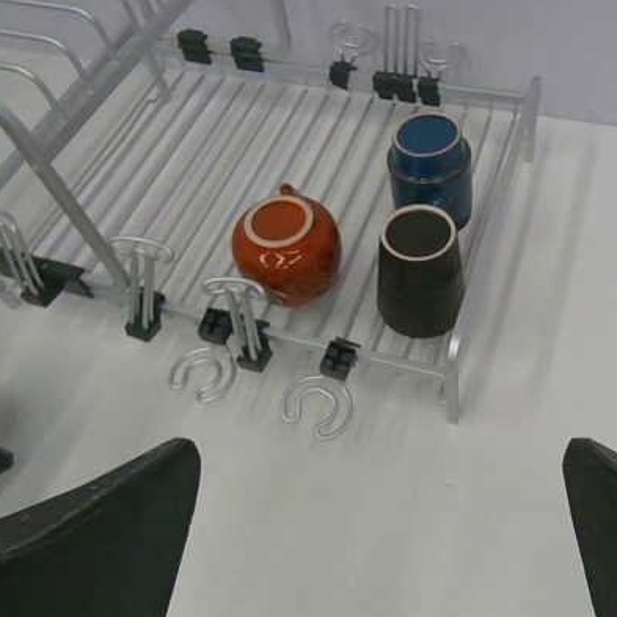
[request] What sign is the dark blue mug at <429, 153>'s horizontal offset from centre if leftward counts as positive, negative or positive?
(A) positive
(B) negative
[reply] (B)
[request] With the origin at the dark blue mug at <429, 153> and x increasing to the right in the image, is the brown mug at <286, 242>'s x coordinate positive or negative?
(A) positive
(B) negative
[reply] (B)
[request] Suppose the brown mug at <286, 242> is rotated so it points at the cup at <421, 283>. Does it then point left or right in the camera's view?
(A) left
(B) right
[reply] (B)
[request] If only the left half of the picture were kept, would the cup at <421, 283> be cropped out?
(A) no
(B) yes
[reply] (B)
